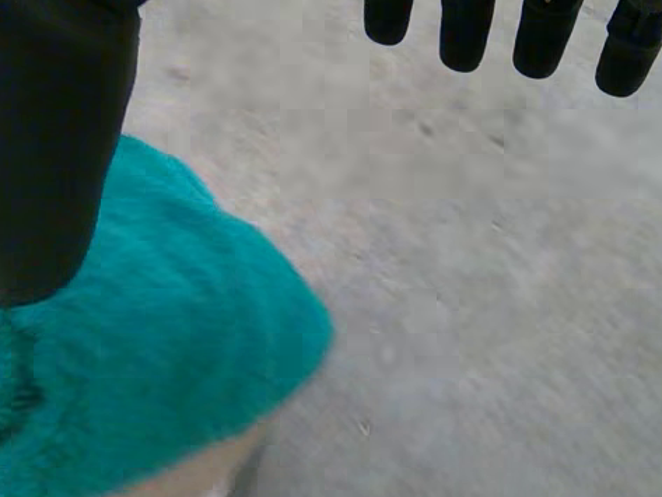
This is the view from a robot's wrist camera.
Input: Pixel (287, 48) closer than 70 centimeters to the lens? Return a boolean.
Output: true
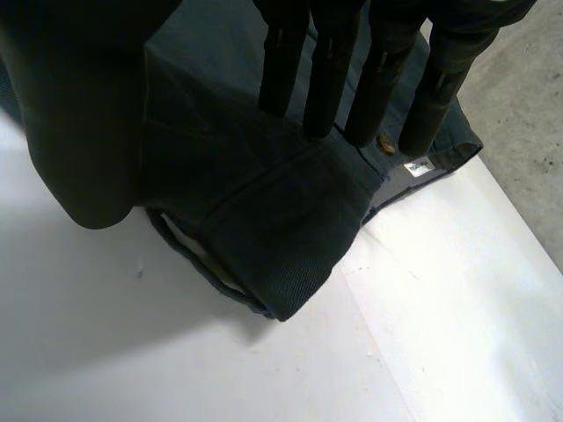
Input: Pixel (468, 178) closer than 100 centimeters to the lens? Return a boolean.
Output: true
